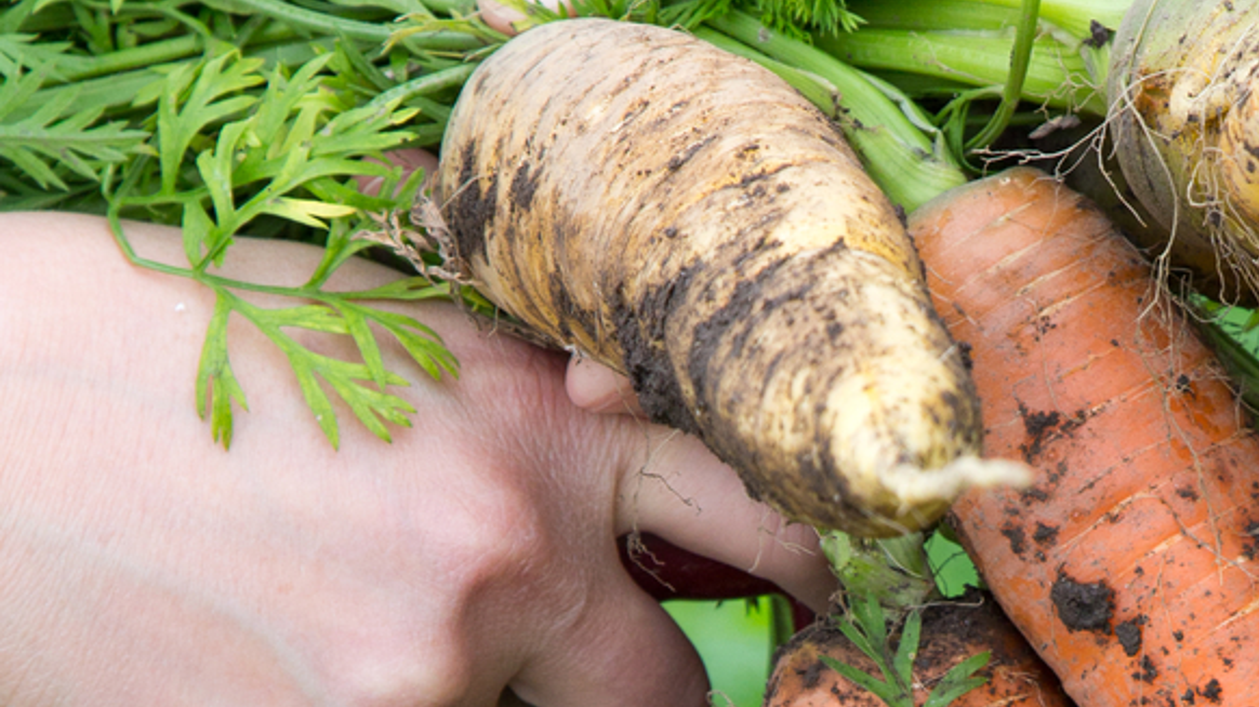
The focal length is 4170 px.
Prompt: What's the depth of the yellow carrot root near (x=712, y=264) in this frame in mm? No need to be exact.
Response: 557

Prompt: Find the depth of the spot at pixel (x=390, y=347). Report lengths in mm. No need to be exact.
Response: 610

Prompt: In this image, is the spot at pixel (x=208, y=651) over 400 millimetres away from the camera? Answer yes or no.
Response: Yes

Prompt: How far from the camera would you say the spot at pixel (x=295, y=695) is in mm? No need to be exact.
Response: 607

